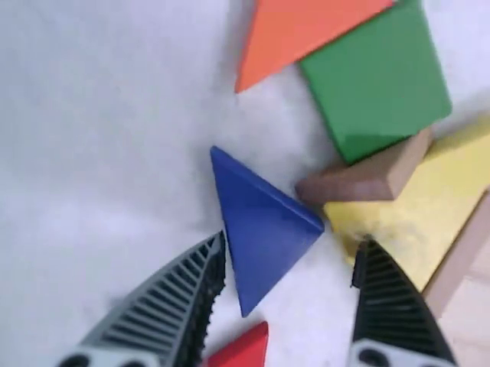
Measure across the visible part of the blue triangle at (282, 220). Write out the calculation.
Real size ≈ 3.0 cm
Edges: (226, 232), (315, 214)
Size in the image = √((315 - 226)² + (232 - 214)²) = 91 px
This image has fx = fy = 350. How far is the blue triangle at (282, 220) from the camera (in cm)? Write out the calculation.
Depth = focal length · real size / size in the image = 350 · 3.0 / 91 = 11.5 cm
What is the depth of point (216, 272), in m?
0.112
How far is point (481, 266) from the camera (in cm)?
12.6
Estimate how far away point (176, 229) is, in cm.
12.2
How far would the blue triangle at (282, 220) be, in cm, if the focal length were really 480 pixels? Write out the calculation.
Depth = focal length · real size / size in the image = 480 · 3.0 / 91 = 15.8 cm
